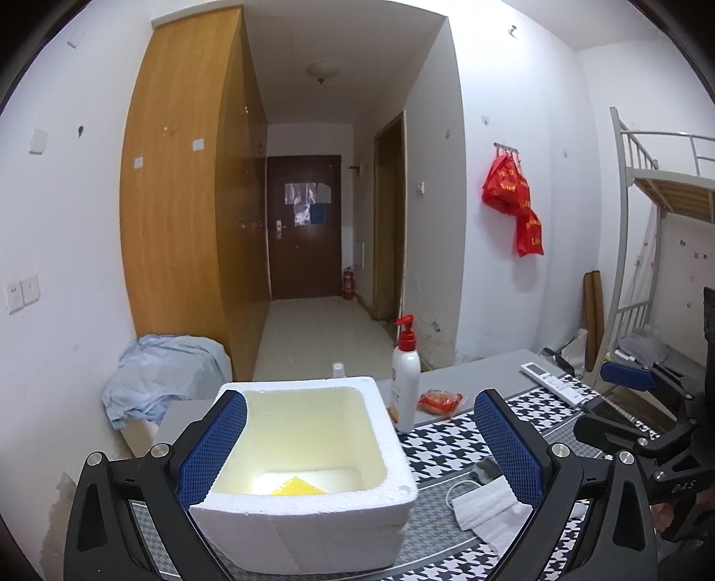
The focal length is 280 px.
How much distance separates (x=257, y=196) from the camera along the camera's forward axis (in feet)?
8.775

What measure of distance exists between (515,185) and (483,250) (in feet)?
1.388

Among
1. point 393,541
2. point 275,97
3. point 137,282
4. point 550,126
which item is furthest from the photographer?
point 275,97

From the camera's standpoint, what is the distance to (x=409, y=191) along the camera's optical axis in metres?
1.966

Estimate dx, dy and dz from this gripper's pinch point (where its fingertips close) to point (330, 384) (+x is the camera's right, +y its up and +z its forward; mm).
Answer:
(-33, -48, 169)

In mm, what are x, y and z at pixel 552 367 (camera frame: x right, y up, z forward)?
(513, -152, 589)

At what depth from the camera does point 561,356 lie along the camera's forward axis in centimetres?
154.1

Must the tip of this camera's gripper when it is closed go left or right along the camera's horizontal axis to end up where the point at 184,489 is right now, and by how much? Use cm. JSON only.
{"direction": "left", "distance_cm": 5.1}

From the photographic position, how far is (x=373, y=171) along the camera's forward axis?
2.684 metres

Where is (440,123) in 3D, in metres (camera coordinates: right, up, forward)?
(0.507, 1.165, 1.372)

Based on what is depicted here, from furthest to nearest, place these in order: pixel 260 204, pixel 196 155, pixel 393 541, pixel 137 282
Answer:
pixel 260 204 > pixel 137 282 > pixel 196 155 > pixel 393 541

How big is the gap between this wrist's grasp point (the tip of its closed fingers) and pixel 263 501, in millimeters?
118

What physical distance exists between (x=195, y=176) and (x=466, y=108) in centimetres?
145.5

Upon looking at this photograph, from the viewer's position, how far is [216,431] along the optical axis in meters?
0.082

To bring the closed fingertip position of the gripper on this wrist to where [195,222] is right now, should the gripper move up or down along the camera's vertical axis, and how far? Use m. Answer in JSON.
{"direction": "up", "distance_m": 0.461}

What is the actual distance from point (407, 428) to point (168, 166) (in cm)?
147.9

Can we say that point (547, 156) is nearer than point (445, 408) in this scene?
No

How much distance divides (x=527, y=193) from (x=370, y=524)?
5.386ft

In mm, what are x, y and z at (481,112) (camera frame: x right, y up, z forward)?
(691, 1119, 1146)

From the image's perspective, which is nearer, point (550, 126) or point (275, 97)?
point (550, 126)

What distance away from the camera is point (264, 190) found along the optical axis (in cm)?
334.7

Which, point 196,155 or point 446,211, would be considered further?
point 446,211

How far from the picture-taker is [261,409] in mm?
289

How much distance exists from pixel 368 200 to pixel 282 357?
76.43 inches

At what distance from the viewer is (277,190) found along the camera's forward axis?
3.399 metres

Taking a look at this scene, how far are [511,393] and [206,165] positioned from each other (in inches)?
58.12

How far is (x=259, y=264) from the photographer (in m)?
2.778
